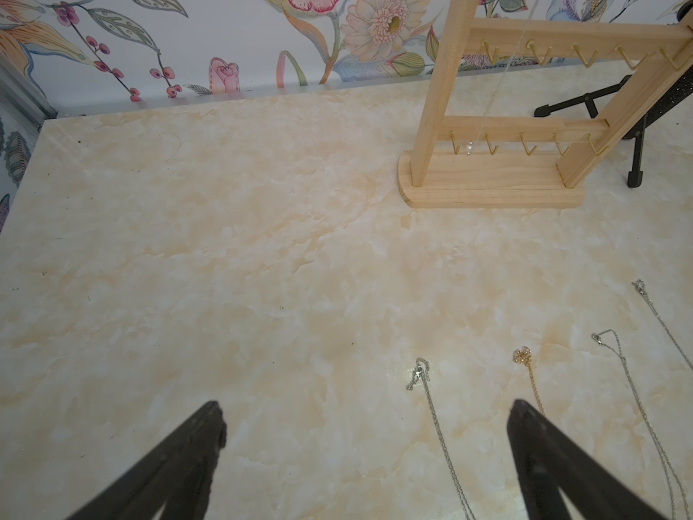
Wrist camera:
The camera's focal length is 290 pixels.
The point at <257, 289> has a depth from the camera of 32.8 cm.
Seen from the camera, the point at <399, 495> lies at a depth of 24.6 cm.
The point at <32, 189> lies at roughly 39.3 cm from the camera.
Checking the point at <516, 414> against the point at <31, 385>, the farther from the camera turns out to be the point at <31, 385>.
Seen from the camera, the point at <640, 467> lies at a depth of 24.6 cm.
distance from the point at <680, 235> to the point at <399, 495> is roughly 45.8 cm
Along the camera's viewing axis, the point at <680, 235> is 34.7 cm out.
